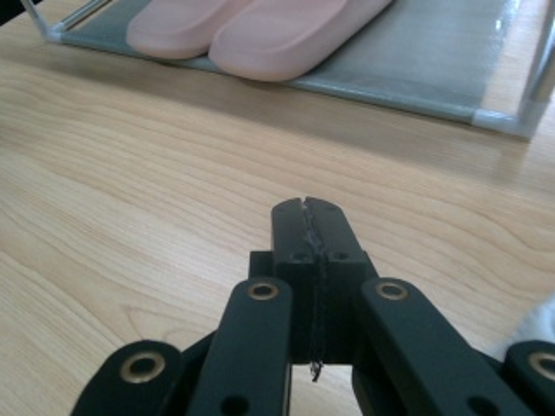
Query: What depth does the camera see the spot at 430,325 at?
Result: 2.5 in
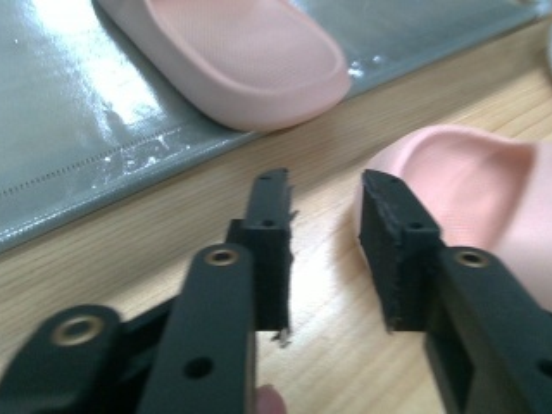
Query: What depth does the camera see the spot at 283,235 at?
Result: 3.3 in
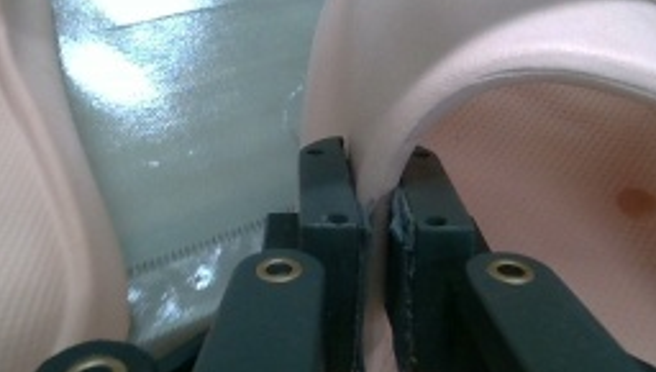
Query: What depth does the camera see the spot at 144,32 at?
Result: 9.2 in
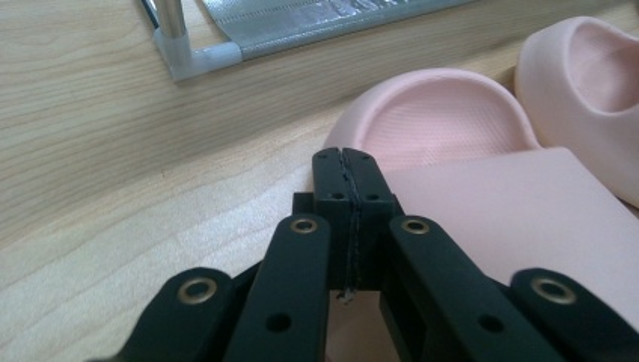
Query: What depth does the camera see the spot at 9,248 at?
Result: 4.6 in
